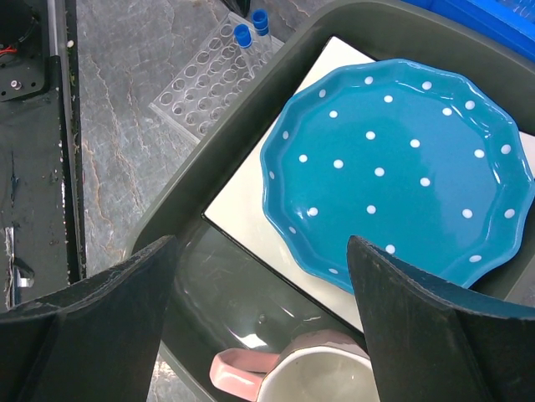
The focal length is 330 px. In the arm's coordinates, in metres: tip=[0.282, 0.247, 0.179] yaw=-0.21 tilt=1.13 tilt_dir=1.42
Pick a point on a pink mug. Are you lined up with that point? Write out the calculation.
Pink mug: at (323, 368)
Spot straight below the gripper: (282, 266)
Offset right in the picture ≈ 0.031 m
Offset up in the picture ≈ -0.083 m
Picture right, in the arm's axes = (cos(yaw), sin(yaw)) = (cos(-0.21), sin(-0.21)) = (0.978, -0.208)
Picture up, in the arm's axes = (-sin(yaw), cos(yaw)) = (0.208, 0.978)
Move = offset right × picture right + offset up × picture up = 0.031 × (0.978, -0.208) + (-0.083) × (0.208, 0.978) = (0.013, -0.088) m
Goal = tip + move = (0.282, 0.247) + (0.013, -0.088) = (0.295, 0.159) m
Distance to move = √(0.013² + (-0.088)²) = 0.089 m
Lined up (within 0.02 m)? 0.089 ≥ 0.02, so no
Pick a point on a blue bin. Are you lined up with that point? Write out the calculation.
Blue bin: at (487, 17)
Spot straight below the gripper: (282, 266)
Offset right in the picture ≈ 0.164 m
Offset up in the picture ≈ 0.179 m
Picture right, in the arm's axes = (cos(yaw), sin(yaw)) = (cos(-0.21), sin(-0.21)) = (0.978, -0.208)
Picture up, in the arm's axes = (-sin(yaw), cos(yaw)) = (0.208, 0.978)
Move = offset right × picture right + offset up × picture up = 0.164 × (0.978, -0.208) + 0.179 × (0.208, 0.978) = (0.198, 0.141) m
Goal = tip + move = (0.282, 0.247) + (0.198, 0.141) = (0.480, 0.388) m
Distance to move = √(0.198² + 0.141²) = 0.243 m
Lined up (within 0.02 m)? 0.243 ≥ 0.02, so no
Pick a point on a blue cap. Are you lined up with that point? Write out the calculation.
Blue cap: at (242, 33)
Spot straight below the gripper: (282, 266)
Offset right in the picture ≈ -0.025 m
Offset up in the picture ≈ 0.184 m
Picture right, in the arm's axes = (cos(yaw), sin(yaw)) = (cos(-0.21), sin(-0.21)) = (0.978, -0.208)
Picture up, in the arm's axes = (-sin(yaw), cos(yaw)) = (0.208, 0.978)
Move = offset right × picture right + offset up × picture up = -0.025 × (0.978, -0.208) + 0.184 × (0.208, 0.978) = (0.014, 0.185) m
Goal = tip + move = (0.282, 0.247) + (0.014, 0.185) = (0.296, 0.432) m
Distance to move = √(0.014² + 0.185²) = 0.186 m
Lined up (within 0.02 m)? 0.186 ≥ 0.02, so no
